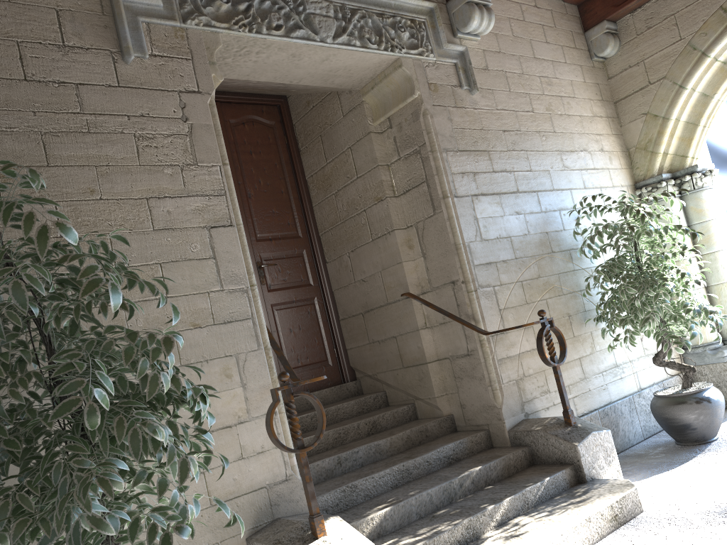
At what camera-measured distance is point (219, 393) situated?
8.21ft

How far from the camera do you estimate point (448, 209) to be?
138 inches

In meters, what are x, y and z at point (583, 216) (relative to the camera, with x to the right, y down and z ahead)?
(1.47, -0.57, 4.21)

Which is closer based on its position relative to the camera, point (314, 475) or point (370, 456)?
point (314, 475)

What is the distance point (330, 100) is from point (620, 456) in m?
2.88

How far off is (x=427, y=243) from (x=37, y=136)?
2.10 meters

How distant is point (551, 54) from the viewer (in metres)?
4.42

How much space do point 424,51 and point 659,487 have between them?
8.67 feet

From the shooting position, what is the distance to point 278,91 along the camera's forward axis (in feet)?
13.4

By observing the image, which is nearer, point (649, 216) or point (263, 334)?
point (263, 334)

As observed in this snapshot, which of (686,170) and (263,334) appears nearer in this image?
(263,334)

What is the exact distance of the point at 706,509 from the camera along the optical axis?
8.73 ft

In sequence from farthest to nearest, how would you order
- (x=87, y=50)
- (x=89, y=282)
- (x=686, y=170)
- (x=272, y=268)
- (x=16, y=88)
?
(x=686, y=170), (x=272, y=268), (x=87, y=50), (x=16, y=88), (x=89, y=282)

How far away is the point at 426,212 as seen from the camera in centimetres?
365

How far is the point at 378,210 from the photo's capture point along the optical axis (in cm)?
385

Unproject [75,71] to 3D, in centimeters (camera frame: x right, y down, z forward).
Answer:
(-111, -89, 243)

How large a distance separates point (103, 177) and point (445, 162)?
74.0 inches

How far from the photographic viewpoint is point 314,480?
3.09 meters

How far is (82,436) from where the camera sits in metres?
1.64

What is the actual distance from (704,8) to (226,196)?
11.8 ft

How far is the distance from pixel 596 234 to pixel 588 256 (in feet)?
1.01

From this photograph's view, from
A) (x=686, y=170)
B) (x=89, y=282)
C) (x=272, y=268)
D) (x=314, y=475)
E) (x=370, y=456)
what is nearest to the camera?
(x=89, y=282)

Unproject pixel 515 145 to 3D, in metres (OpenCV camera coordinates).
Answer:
(0.96, -0.98, 3.97)
